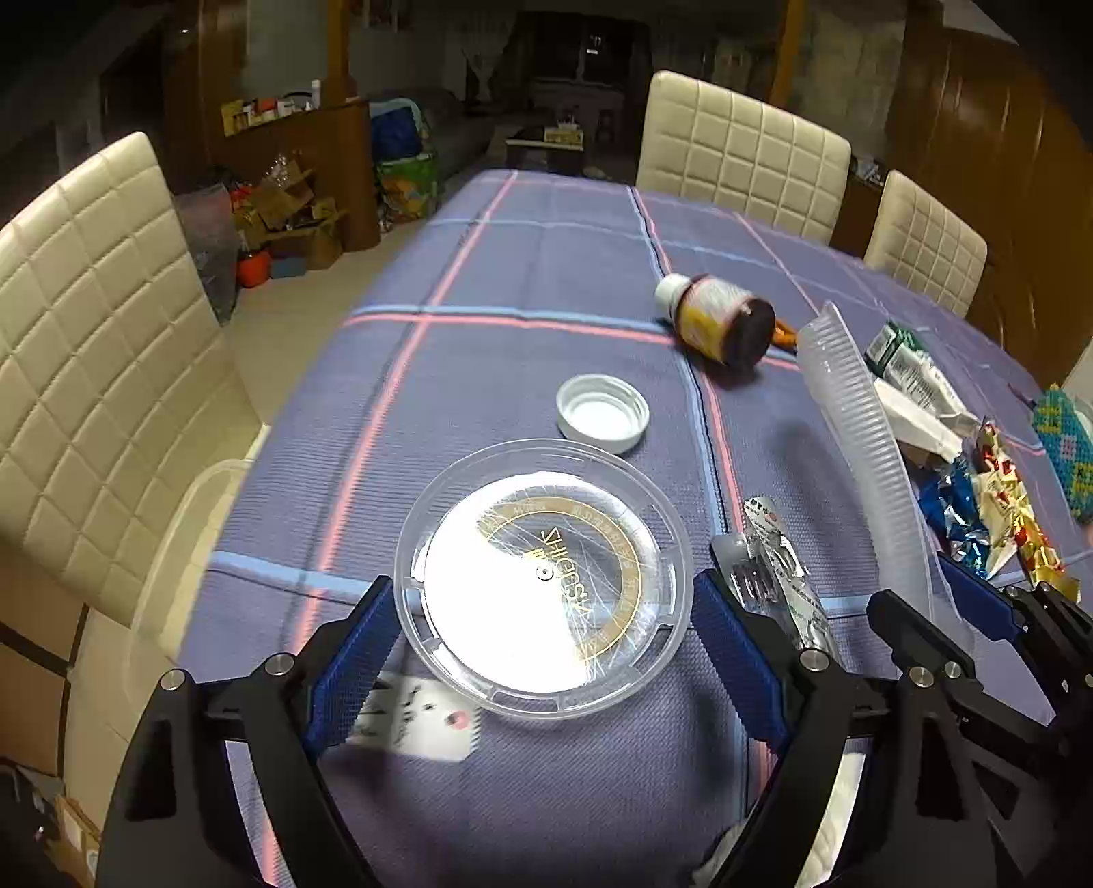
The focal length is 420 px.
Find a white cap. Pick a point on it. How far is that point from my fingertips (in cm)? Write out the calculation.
Where the fingertips would meet: at (546, 573), depth ≈ 13.1 cm
White cap: at (602, 413), depth ≈ 18.5 cm
Ahead = object depth - fingertip depth = 18.5 - 13.1 = 5.4 cm
Right of the fingertips ≈ 2.5 cm
Down from the fingertips ≈ -5.7 cm
Distance = √(ahead² + right² + down²) = √(5.4² + 2.5² + (-5.7)²) = 8.2 cm
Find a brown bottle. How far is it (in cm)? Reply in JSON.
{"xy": [720, 320], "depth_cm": 19.3}
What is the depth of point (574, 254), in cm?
30.3
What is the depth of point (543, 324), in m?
0.235
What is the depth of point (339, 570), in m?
0.136
